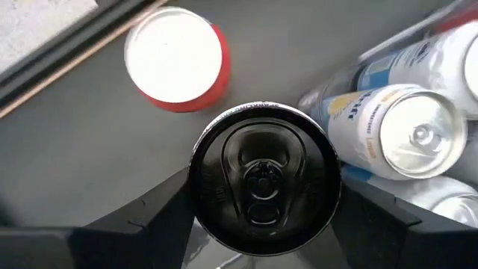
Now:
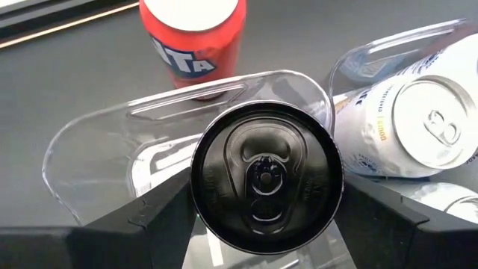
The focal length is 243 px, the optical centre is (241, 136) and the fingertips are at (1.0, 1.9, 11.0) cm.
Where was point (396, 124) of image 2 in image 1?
[383, 145]
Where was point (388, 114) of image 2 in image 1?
[375, 136]
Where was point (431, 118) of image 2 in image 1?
[417, 130]
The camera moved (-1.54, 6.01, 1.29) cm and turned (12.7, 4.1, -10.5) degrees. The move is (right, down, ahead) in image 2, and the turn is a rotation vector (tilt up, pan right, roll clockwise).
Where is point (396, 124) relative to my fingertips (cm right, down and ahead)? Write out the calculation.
In image 1: (383, 145)
Lens distortion: small
With the camera's turn undone = (383, 145) rotated by (-12.7, -4.1, 10.5) degrees = (357, 223)
Disparity in y = 223 - 124 = 99 px
Pixels from centre = 223 - 136 = 87 px
Depth = (focal length * move down - pixels from centre * move ahead) / disparity = (243 * 6.01 - 87 * 1.29) / 99 = (1460.43 - 112.23) / 99 = 1348.2 / 99 = 13.6 cm
Right of the camera = (x - centre x) * depth / focal length = (396 - 241) * 13.6 / 243 = 8.7 cm
Down from the camera = (y - centre y) * depth / focal length = (124 - 136) * 13.6 / 243 = -0.7 cm
From the fingertips = (right, down, depth) - fingertips = (8.7, -0.7, 13.6) - (1.0, 1.9, 11.0) = (7.7, -2.6, 2.6) cm
Between the fingers? no
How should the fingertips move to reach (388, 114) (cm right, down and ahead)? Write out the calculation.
In image 1: (375, 136)
Lens distortion: small
With the camera's turn undone = (375, 136) rotated by (-12.7, -4.1, 10.5) degrees = (350, 213)
Disparity in y = 213 - 114 = 99 px
Pixels from centre = 213 - 136 = 77 px
Depth = (focal length * move down - pixels from centre * move ahead) / disparity = (243 * 6.01 - 77 * 1.29) / 99 = (1460.43 - 99.33) / 99 = 1361.1 / 99 = 13.7 cm
Right of the camera = (x - centre x) * depth / focal length = (388 - 241) * 13.7 / 243 = 8.3 cm
Down from the camera = (y - centre y) * depth / focal length = (114 - 136) * 13.7 / 243 = -1.2 cm
From the fingertips = (right, down, depth) - fingertips = (8.3, -1.2, 13.7) - (1.0, 1.9, 11.0) = (7.3, -3.1, 2.7) cm
Between the fingers? no
